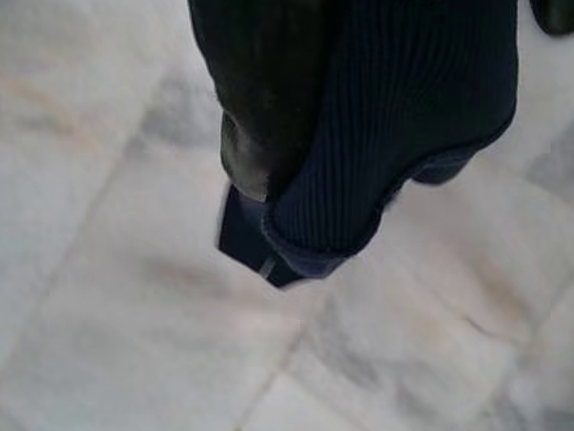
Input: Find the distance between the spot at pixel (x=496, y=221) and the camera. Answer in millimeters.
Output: The camera is 656 mm from the spot at pixel (x=496, y=221).
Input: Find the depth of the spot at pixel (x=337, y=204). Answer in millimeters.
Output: 67 mm.
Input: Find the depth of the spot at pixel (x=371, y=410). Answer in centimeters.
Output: Maybe 71 cm.
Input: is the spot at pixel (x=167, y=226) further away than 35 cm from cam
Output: Yes
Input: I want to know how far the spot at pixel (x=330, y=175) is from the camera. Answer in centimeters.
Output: It's 7 cm away.
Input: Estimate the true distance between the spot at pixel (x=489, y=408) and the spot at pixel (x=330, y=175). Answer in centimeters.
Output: ~74 cm
